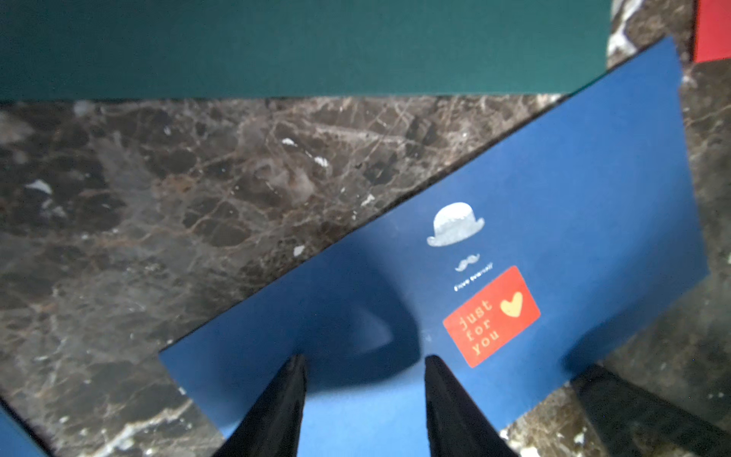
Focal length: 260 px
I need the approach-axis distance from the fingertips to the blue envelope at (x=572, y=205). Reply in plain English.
It's 1.3 in.
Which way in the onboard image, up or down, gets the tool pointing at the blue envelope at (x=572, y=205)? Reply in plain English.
Up, in the image.
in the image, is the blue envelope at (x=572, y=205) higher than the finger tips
Yes.
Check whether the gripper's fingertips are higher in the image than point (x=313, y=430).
Yes.
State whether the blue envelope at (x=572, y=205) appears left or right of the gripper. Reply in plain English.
Right.
